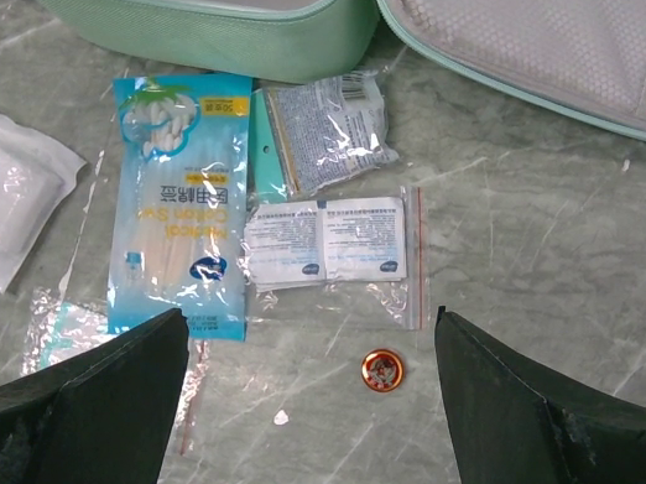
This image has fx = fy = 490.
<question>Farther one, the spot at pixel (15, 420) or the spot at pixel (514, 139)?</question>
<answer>the spot at pixel (514, 139)</answer>
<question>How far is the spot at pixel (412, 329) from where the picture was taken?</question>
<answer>30 cm</answer>
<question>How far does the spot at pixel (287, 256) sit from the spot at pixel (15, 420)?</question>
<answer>23 cm</answer>
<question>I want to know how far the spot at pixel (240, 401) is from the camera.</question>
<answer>31 cm</answer>
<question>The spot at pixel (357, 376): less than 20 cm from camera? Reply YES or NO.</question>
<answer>NO</answer>
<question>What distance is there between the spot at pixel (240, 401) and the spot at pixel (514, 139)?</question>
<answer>24 cm</answer>
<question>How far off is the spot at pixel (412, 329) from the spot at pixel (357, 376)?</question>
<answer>5 cm</answer>
